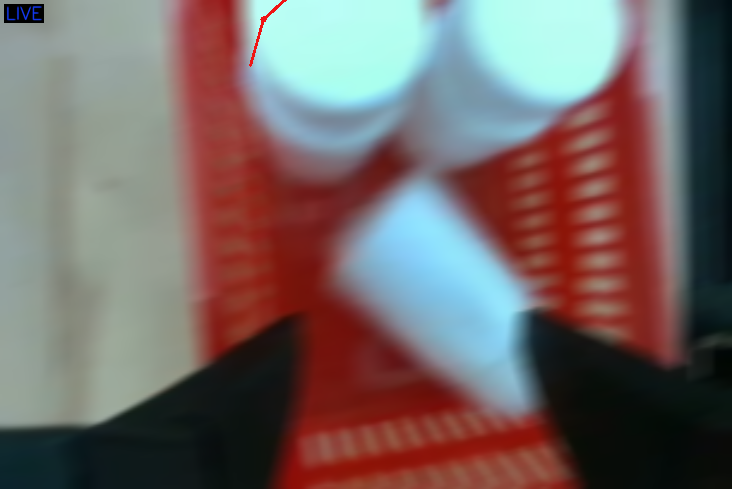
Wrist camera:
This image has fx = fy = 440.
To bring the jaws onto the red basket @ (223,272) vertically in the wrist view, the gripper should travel 0.6 in up.
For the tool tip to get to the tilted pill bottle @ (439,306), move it 0.4 in to the right, 0.0 in up and 0.3 in forward.
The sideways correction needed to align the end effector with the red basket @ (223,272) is 1.7 in to the left.
